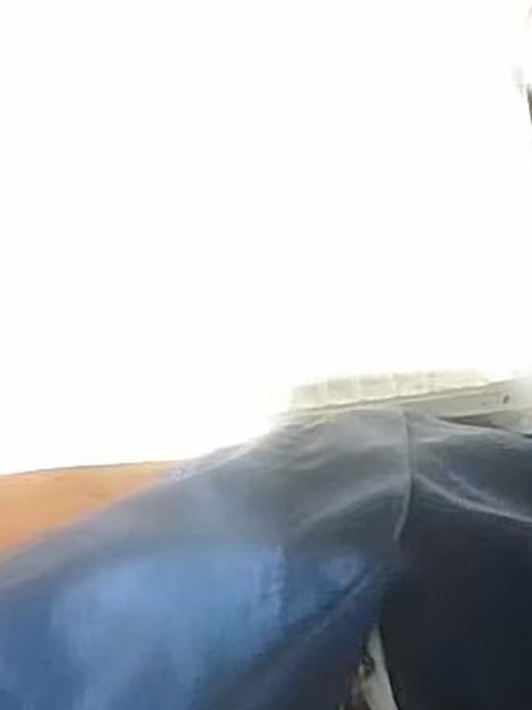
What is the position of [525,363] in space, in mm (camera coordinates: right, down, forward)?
(121, 4, 447)

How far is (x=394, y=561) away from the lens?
0.227 m

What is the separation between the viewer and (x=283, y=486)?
0.258 metres

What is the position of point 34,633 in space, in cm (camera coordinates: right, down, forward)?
(-5.2, 6.2, 23.1)

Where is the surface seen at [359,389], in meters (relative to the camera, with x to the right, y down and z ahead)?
(0.041, 0.014, 0.419)

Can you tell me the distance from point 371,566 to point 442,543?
0.018 meters

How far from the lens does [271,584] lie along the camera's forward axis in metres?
0.230

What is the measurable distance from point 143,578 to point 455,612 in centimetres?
7.4

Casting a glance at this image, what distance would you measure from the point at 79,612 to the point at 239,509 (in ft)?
0.149

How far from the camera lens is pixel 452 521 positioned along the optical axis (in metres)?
0.235

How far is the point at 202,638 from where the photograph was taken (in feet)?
0.731

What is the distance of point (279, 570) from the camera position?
0.232 metres

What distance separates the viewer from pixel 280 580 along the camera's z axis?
9.06 inches

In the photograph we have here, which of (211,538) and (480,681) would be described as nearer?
(480,681)

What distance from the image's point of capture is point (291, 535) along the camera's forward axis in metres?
0.240

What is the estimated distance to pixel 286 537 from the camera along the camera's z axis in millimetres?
239

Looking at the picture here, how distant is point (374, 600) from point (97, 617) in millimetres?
63

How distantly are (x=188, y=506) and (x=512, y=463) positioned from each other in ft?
0.333
